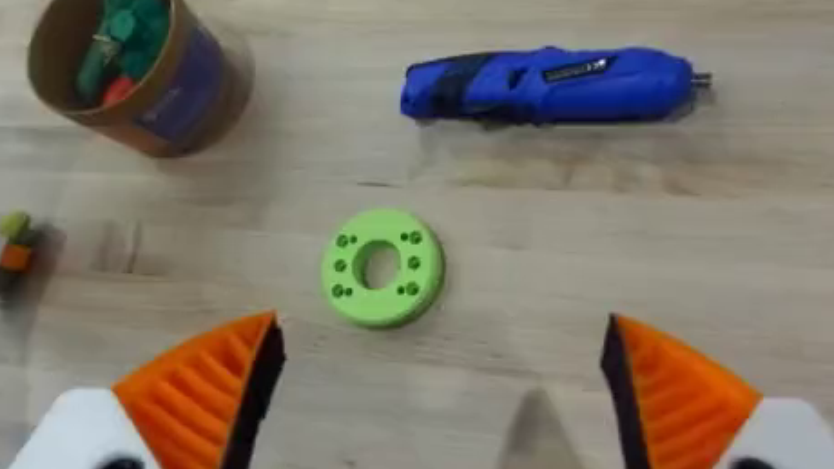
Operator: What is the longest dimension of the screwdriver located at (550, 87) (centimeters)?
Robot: About 20.6 cm, I think.
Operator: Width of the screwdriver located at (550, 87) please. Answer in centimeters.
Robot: That'd be about 5.2 cm.
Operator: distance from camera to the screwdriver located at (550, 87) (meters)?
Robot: 0.457 m or so.
